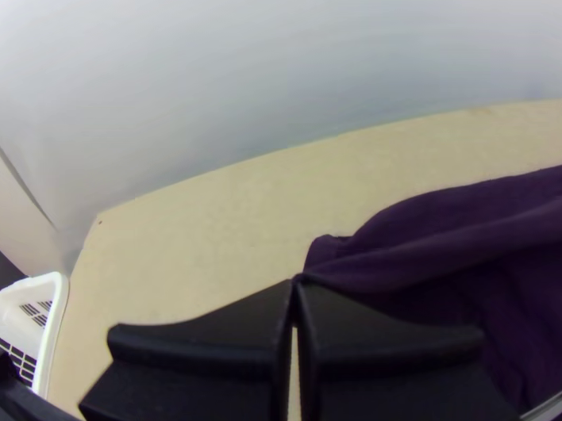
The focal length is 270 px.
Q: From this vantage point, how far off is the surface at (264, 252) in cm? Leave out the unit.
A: 22.6
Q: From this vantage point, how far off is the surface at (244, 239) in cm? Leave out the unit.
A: 24.3
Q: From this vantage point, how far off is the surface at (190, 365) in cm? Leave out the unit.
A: 3.8
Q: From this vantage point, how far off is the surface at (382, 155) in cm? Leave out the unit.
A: 27.0
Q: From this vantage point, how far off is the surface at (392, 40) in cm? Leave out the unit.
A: 33.8
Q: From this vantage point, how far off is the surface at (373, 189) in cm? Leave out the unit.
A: 24.0
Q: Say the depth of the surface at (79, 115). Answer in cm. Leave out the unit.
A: 38.7
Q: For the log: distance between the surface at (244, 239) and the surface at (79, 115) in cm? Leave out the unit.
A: 42.6
